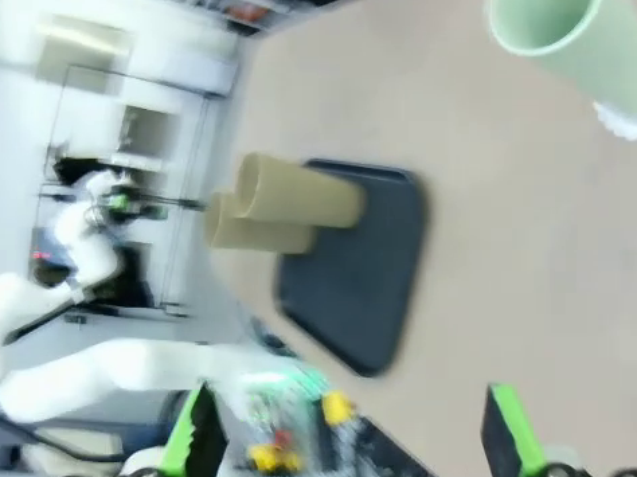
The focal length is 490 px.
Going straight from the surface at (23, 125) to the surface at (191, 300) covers 7.0 ft.
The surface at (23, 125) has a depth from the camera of 11.5 ft.
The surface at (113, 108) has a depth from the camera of 12.6 ft.
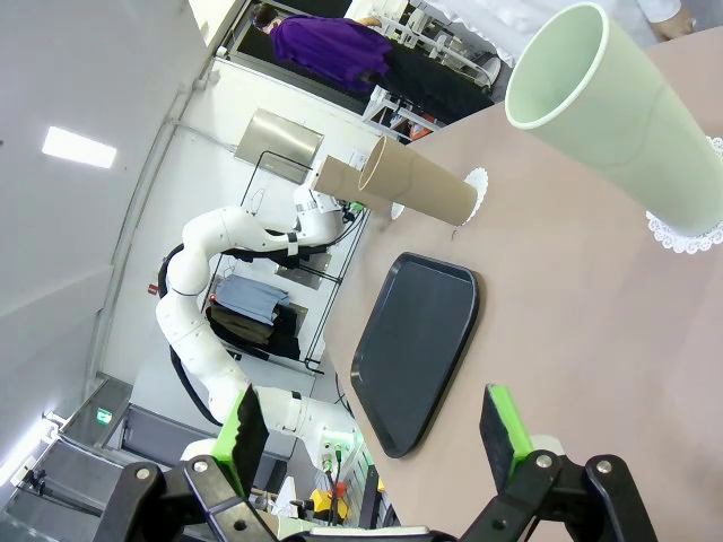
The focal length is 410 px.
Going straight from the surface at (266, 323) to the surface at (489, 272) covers 12.3 ft.
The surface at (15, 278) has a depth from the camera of 6.4 ft.
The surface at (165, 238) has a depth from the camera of 12.9 ft.
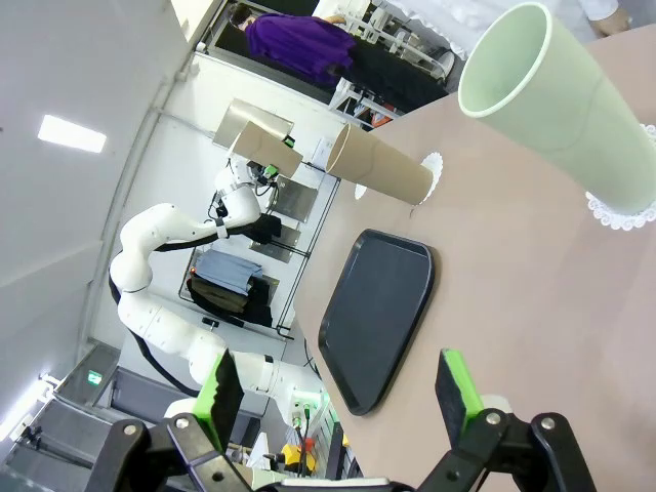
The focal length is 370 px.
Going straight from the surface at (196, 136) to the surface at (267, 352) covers 8.8 ft.
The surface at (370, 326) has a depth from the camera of 1.9 ft.
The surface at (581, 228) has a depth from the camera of 0.9 ft.
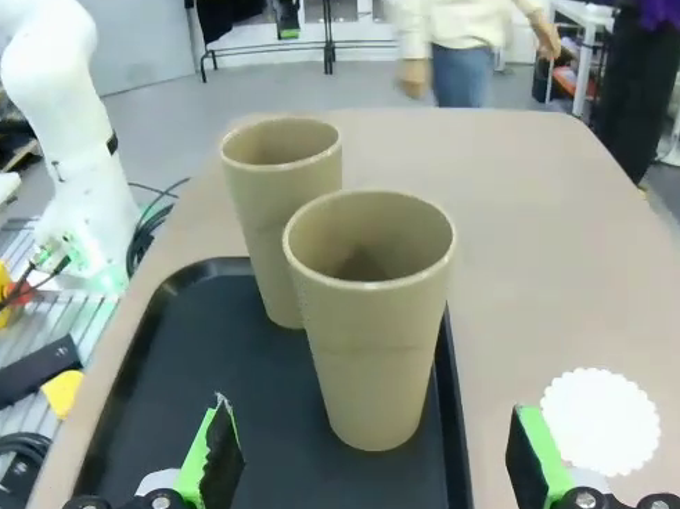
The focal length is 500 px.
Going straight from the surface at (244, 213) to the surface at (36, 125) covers 1.4 ft.
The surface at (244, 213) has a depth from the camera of 1.1 ft.
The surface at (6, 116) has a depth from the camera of 8.7 ft.
